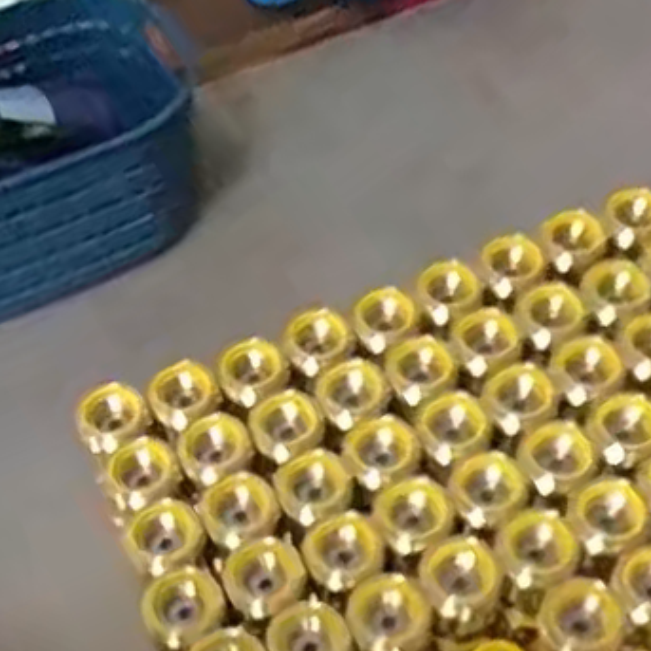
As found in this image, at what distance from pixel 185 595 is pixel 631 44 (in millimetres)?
509

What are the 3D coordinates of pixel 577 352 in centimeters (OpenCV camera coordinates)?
(10.6, 1.2, 50.1)

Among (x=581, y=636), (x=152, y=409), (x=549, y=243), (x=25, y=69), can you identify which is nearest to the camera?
(x=581, y=636)

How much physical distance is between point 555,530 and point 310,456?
0.332 ft

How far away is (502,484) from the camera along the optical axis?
0.463 metres

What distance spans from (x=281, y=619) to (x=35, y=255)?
0.821 ft

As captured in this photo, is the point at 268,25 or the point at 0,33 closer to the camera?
the point at 0,33

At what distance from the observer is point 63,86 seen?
65.4cm

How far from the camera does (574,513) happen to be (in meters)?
0.463

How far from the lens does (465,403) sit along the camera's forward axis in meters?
0.488

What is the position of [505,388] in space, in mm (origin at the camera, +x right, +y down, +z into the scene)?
(76, 27, 496)

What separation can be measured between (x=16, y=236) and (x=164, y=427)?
0.151 meters

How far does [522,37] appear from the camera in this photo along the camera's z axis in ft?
2.528

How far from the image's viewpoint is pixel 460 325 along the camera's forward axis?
1.687ft

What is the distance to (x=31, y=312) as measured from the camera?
2.000 ft

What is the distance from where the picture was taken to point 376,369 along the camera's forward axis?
502 millimetres

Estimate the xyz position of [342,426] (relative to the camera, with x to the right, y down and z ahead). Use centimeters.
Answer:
(0.7, 4.2, 48.6)

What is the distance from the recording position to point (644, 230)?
0.546m

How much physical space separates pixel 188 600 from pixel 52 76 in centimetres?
34.0

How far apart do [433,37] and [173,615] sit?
441 millimetres

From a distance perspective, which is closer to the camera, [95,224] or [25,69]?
[95,224]

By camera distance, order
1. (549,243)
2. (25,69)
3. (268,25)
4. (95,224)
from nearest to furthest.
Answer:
1. (549,243)
2. (95,224)
3. (25,69)
4. (268,25)

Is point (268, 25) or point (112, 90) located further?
point (268, 25)
